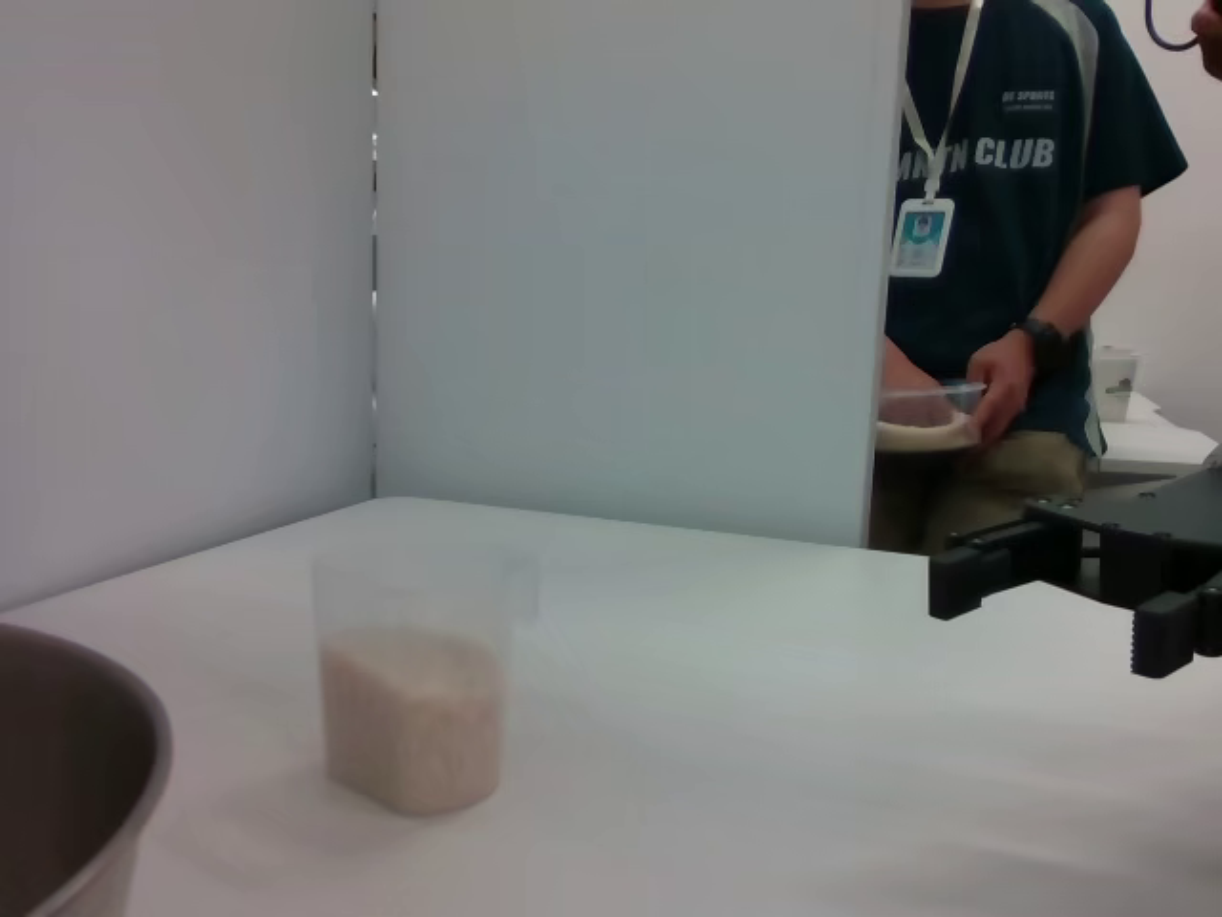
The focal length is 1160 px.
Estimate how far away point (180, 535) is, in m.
0.704
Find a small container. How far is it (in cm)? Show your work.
Position in the image: (413, 619)
Endpoints: (321, 681), (506, 681)
Span in the image = 506 - 321 = 185 px
Real span ≈ 6.2 cm
Distance from the camera = focal length · real span / span in the image = 1160 · 6.2 / 185 = 38.9 cm
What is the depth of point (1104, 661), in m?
0.554
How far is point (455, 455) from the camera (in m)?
0.889
